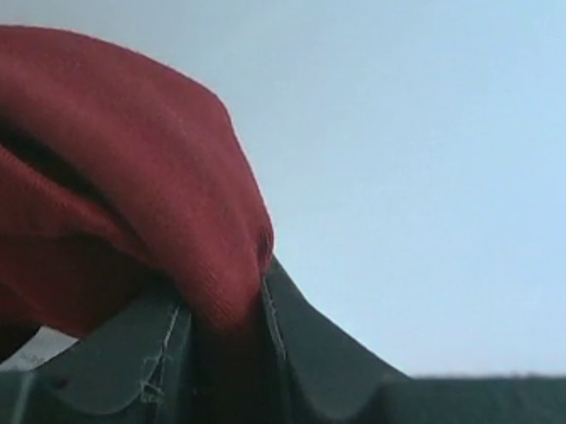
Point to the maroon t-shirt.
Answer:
(43, 161)

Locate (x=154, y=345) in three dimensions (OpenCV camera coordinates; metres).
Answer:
(-0.017, 0.018, 0.088)

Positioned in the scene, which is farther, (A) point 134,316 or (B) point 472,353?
(B) point 472,353

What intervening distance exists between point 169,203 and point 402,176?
1.180 feet

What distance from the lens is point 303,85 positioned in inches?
14.37

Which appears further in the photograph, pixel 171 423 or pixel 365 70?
pixel 365 70

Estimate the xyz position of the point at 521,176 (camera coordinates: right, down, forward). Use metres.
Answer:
(0.160, -0.024, 0.459)

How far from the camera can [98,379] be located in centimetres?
7.5

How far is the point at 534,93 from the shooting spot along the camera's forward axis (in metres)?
0.389

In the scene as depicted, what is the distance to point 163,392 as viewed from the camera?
72 mm

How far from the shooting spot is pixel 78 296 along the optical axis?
12.2 cm

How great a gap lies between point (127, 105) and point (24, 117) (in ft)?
0.058

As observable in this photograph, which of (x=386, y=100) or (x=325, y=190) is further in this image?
(x=325, y=190)

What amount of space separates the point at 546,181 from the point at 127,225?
41.5 cm

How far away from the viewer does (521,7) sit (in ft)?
1.098

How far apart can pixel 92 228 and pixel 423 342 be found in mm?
628

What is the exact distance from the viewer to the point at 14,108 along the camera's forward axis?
0.104m

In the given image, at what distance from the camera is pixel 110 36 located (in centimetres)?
32.3
